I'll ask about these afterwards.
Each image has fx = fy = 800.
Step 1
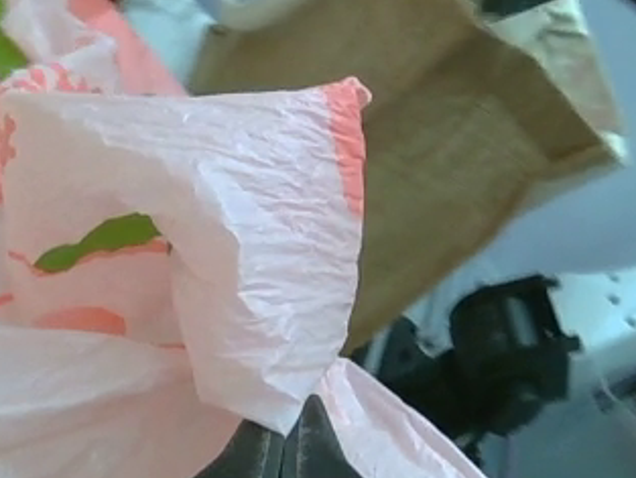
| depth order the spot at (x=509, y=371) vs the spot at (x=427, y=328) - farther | spot at (x=427, y=328) |
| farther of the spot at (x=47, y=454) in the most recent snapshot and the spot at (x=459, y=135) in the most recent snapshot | spot at (x=459, y=135) in the most recent snapshot |
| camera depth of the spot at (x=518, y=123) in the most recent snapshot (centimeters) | 40.6 |
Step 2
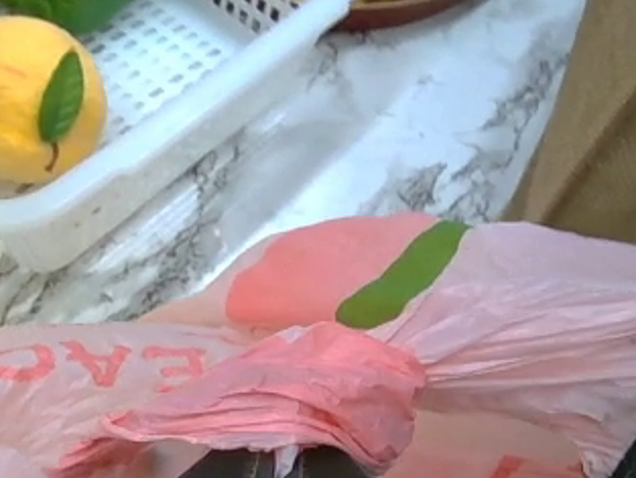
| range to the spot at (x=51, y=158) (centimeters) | 37.8 |
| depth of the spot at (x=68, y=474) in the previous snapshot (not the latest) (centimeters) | 15.4 |
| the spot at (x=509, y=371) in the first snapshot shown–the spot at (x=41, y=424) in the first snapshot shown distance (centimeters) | 38.3 |
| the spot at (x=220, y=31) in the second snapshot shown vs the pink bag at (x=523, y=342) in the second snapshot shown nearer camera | pink bag at (x=523, y=342) in the second snapshot shown |
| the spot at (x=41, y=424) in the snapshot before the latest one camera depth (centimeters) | 15.8 |
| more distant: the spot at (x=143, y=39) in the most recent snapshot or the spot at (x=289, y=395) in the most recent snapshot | spot at (x=143, y=39) in the most recent snapshot |
